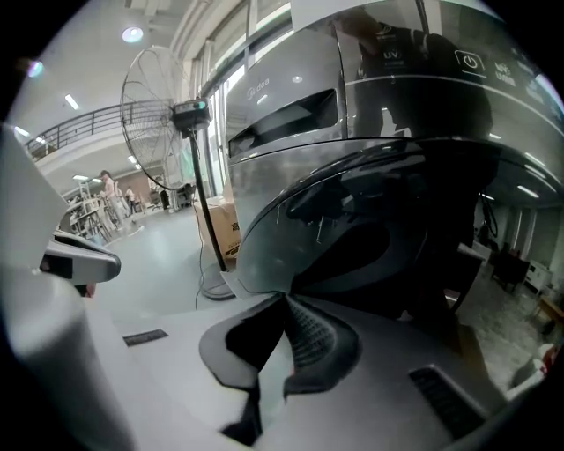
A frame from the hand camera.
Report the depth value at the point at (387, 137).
6.3 cm

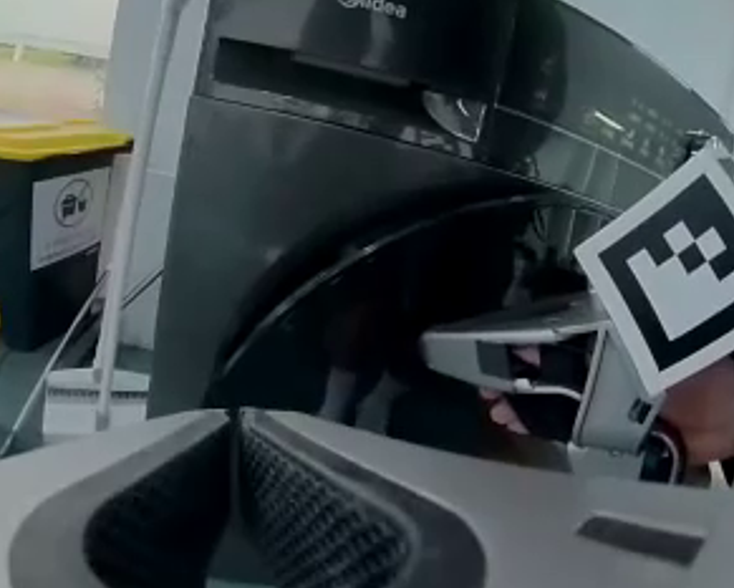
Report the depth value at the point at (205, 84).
21.4 cm

